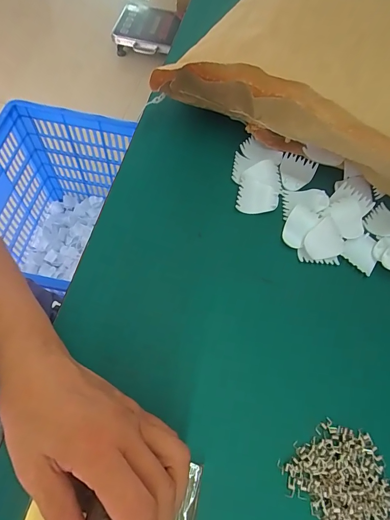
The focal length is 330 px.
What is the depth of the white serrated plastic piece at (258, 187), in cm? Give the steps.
Edges: (259, 161), (259, 213)
Real size ≈ 5.6 cm
Size in pixels = 213 − 161 = 52 px
Distance = focal length × real size ÷ size in pixels = 330 × 5.6 ÷ 52 = 35.5 cm
